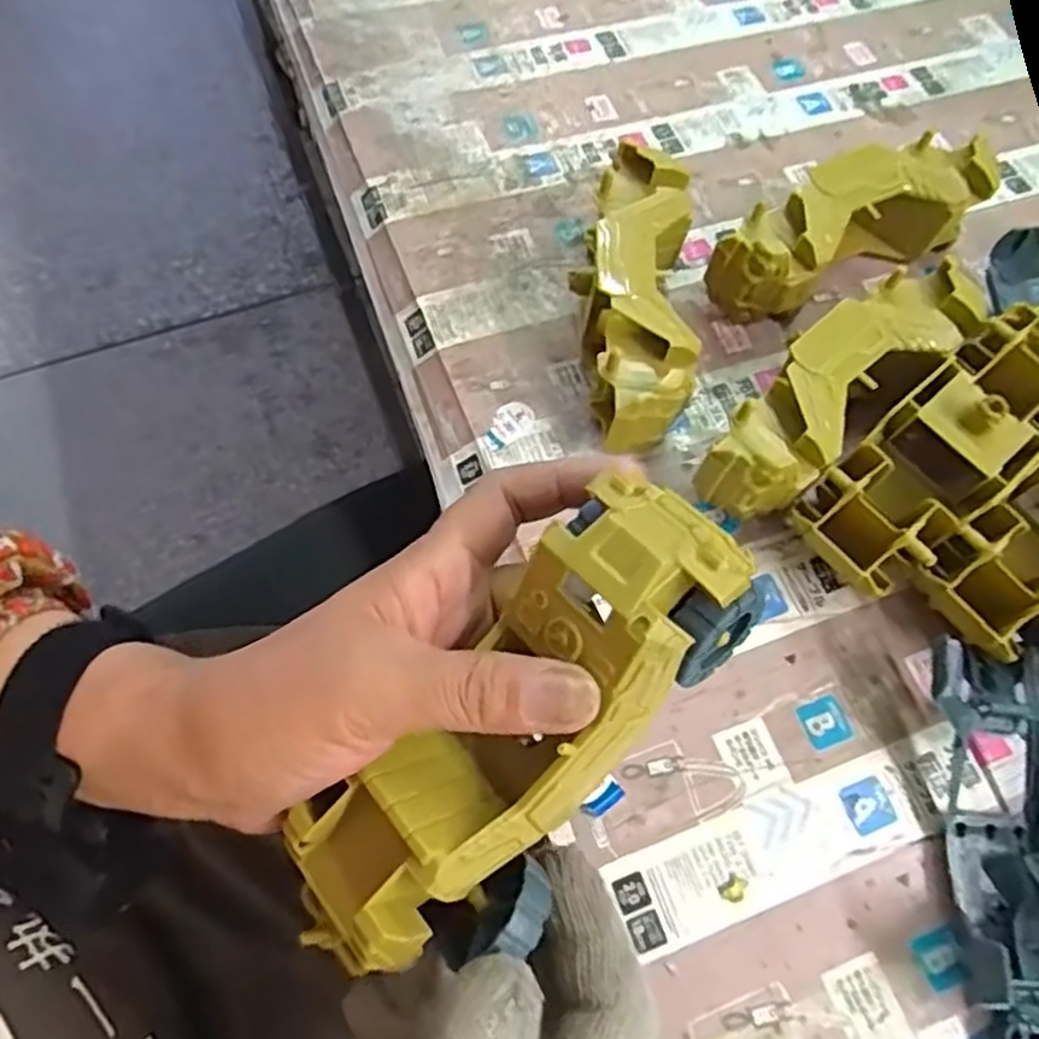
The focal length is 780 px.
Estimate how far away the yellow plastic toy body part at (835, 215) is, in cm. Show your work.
Endpoints: (705, 285), (995, 155)
Physical size ≈ 17.0 cm
Apparent size = sqrt((995 - 705)^2 + (285 - 155)^2) = 318 px
Distance = focal length * physical size / apparent size = 780 * 17.0 / 318 = 41.7 cm
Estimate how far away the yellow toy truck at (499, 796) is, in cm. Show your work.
Endpoints: (710, 518), (308, 943)
Physical size ≈ 17.6 cm
Apparent size = sqrt((710 - 308)^2 + (943 - 518)^2) = 585 px
Distance = focal length * physical size / apparent size = 780 * 17.6 / 585 = 23.5 cm
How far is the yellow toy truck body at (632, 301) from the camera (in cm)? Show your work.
Endpoints: (625, 140), (642, 453)
Physical size ≈ 15.7 cm
Apparent size = sqrt((642 - 625)^2 + (453 - 140)^2) = 313 px
Distance = focal length * physical size / apparent size = 780 * 15.7 / 313 = 39.1 cm
